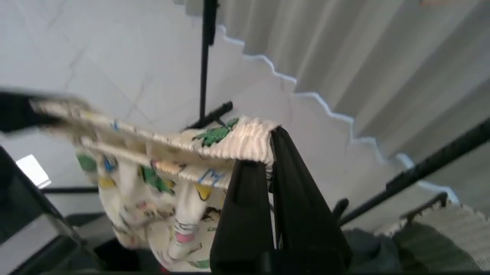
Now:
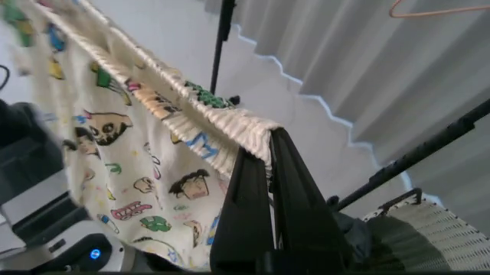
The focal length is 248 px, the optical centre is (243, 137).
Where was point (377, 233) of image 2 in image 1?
[396, 237]
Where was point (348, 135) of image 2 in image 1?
[350, 131]
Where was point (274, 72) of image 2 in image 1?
[265, 72]
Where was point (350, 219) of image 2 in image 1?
[374, 238]
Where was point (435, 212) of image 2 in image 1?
[461, 214]
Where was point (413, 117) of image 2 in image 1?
[417, 107]
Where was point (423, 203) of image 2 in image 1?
[448, 206]
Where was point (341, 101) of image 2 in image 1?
[339, 98]
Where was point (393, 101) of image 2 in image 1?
[396, 92]
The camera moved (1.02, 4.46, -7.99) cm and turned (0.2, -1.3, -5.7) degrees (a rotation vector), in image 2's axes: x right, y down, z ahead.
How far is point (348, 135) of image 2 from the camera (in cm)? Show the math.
Match in image 1: (350, 131)
Lens distortion: small
Without the rotation = (350, 131) rotated by (-0.2, 1.3, 5.7) degrees = (357, 143)
Shift in x = 357 - 348 = 9 px, too small to triangulate
Depth by eye ≈ 140.7 cm
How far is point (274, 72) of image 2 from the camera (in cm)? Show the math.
Match in image 1: (265, 72)
Lens distortion: small
Without the rotation = (265, 72) rotated by (-0.2, 1.3, 5.7) degrees = (277, 76)
Shift in y = 76 - 72 = 4 px, too small to triangulate
Depth by eye ≈ 157.6 cm
